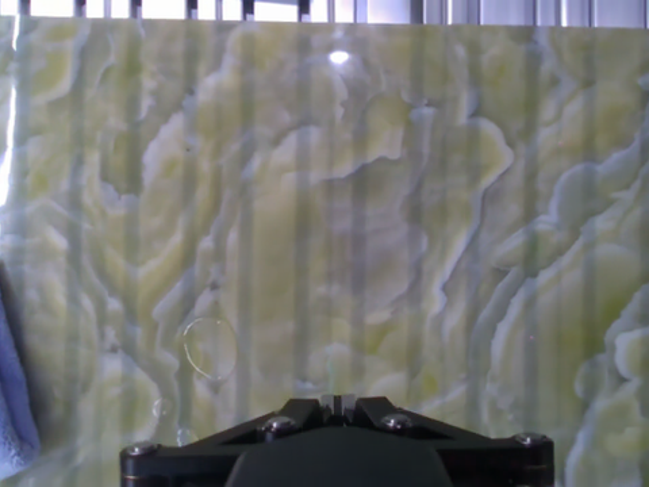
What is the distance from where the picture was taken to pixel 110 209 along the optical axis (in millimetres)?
438

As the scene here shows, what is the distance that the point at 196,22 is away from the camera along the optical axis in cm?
43.9

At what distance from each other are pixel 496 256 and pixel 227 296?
0.627 ft

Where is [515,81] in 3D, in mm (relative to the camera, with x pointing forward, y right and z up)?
(426, 135, 114)

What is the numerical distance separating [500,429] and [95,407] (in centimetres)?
28.3

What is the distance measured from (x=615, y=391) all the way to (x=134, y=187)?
1.197 ft

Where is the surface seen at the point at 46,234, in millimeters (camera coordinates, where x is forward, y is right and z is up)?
(440, -195, 6)

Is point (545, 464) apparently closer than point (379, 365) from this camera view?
Yes

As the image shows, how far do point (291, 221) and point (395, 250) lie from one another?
0.251ft

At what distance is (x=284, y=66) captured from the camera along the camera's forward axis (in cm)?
43.5

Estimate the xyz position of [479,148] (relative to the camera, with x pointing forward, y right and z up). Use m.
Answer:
(0.426, 0.109, 0.067)

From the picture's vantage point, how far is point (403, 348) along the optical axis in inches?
16.76

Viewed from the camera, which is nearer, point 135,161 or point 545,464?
point 545,464

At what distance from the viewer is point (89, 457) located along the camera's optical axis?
0.436 m

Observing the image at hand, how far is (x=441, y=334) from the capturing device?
16.71 inches

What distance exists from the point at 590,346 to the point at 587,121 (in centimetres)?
15.8

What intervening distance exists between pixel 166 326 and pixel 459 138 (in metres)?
0.244

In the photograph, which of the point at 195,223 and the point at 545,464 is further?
the point at 195,223

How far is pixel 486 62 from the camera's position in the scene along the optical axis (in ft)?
1.402

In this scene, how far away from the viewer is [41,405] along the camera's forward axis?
0.438 m

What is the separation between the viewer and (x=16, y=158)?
0.443m
